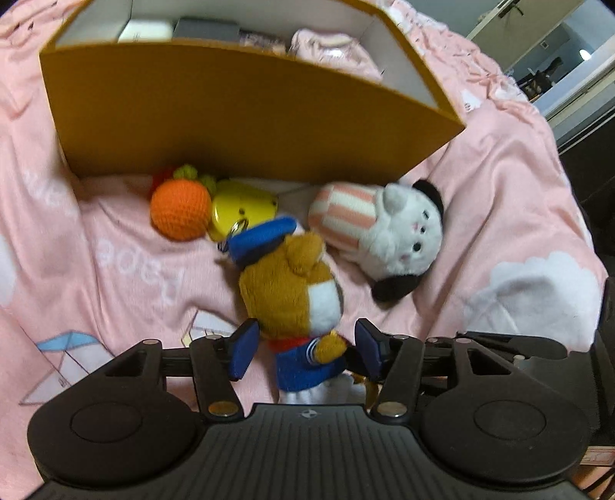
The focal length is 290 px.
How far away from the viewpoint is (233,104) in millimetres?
143

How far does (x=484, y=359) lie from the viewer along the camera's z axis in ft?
0.25

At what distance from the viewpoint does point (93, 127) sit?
12.3 cm

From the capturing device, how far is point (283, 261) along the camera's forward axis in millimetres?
141

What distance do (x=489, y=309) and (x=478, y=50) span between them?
123.3 cm

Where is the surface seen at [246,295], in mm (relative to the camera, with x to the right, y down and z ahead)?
(-33, 21, 148)

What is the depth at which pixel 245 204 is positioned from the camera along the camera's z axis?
0.684 ft

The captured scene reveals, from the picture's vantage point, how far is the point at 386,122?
7.15 inches

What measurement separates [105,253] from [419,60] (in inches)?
12.61

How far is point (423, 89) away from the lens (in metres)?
0.23

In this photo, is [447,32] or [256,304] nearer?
[256,304]

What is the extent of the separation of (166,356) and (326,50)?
12.47 inches

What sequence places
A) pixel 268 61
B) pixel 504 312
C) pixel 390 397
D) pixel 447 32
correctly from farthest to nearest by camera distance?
pixel 447 32
pixel 504 312
pixel 268 61
pixel 390 397

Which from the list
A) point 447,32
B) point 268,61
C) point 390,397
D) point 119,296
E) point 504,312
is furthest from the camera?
point 447,32

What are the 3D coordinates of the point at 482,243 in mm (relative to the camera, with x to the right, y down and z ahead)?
(152, -12, 219)

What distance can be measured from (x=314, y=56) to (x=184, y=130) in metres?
0.18

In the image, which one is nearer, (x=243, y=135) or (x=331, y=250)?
(x=243, y=135)

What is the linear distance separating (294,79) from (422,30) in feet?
2.96

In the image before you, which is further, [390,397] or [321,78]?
[321,78]

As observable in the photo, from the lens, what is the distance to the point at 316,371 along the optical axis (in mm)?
140

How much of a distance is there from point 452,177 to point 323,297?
0.685 feet

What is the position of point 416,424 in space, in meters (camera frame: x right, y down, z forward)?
(0.025, 0.039, 0.055)

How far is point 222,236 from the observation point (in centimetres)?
19.3
